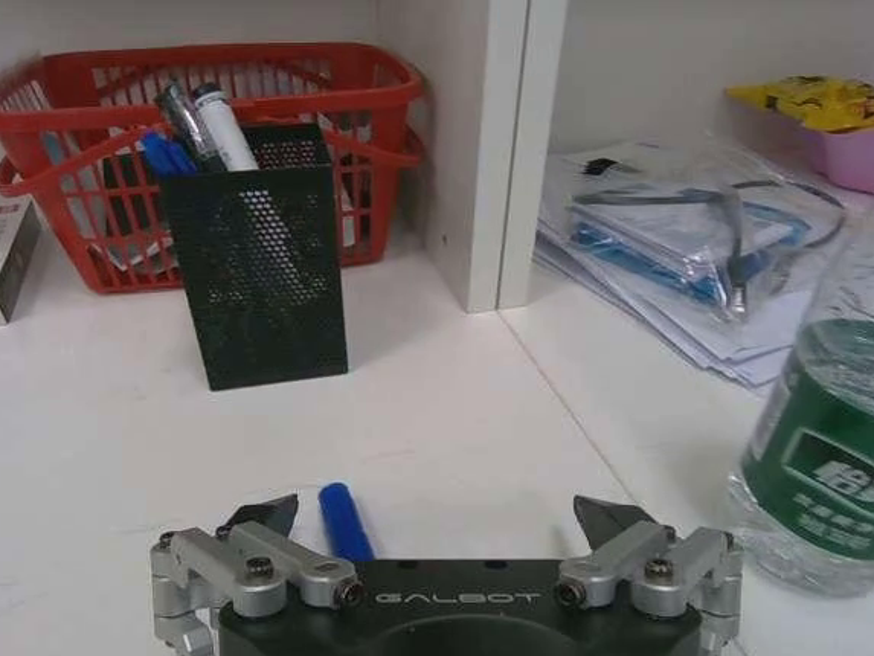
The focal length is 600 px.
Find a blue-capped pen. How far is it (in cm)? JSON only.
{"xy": [342, 524], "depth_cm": 22.2}
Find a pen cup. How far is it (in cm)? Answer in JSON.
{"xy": [255, 257], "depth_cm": 26.6}
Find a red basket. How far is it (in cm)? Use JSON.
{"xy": [72, 115], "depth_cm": 29.4}
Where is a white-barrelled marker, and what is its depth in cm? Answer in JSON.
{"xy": [224, 128], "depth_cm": 28.2}
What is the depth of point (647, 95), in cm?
56.1
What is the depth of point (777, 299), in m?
0.355
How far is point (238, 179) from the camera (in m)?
0.244
